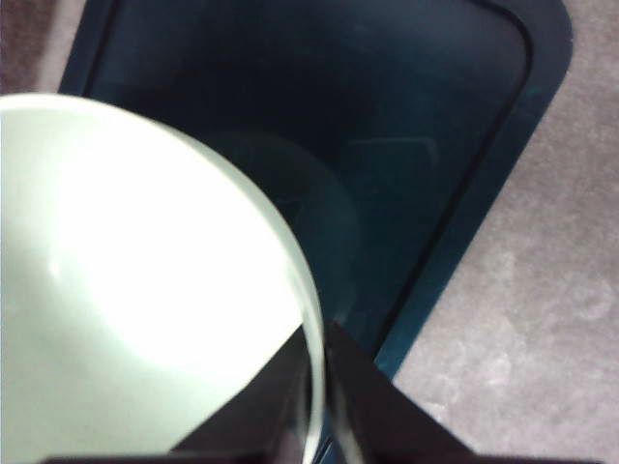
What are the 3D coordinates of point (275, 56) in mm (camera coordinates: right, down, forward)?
(-15, -61, 154)

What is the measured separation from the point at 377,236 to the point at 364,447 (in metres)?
0.096

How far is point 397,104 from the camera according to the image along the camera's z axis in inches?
5.91

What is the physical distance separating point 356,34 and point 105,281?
0.399 feet

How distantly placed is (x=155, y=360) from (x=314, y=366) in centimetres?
8.0

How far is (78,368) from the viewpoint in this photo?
153 mm

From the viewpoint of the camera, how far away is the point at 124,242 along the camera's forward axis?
0.148 meters

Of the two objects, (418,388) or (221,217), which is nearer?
(221,217)

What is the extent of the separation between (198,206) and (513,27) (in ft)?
0.375

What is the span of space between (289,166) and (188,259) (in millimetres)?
49

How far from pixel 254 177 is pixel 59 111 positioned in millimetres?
66

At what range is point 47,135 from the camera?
120mm

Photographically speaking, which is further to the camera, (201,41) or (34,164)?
(201,41)

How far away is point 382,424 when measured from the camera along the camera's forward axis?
7.4 centimetres

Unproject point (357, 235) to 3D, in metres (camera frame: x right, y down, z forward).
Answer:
(0.014, 0.002, 0.159)

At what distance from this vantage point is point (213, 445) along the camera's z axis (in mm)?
69

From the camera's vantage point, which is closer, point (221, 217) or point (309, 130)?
point (221, 217)

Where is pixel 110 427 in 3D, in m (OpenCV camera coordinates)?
(-0.069, 0.066, 0.147)

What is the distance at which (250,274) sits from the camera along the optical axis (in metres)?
0.139

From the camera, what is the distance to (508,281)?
0.157 m

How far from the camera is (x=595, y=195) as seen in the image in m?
0.148
